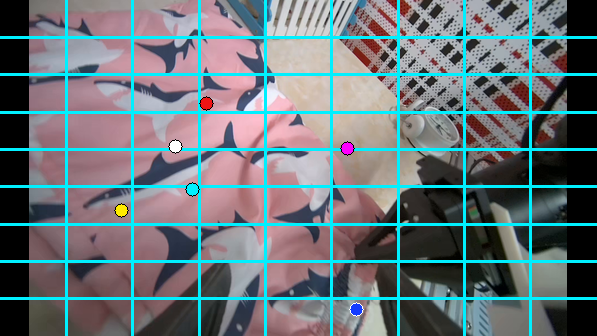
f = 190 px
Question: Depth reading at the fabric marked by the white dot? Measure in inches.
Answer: 8 inches.

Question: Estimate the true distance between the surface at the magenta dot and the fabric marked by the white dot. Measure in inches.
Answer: 11 inches.

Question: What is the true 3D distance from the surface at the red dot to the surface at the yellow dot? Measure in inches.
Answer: 6 inches.

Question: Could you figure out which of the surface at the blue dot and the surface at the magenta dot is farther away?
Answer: The surface at the magenta dot.

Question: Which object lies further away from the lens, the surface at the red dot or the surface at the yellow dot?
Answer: The surface at the red dot.

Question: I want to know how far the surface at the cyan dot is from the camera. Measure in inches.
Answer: 8 inches.

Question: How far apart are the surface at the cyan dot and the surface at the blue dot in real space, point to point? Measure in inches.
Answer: 7 inches.

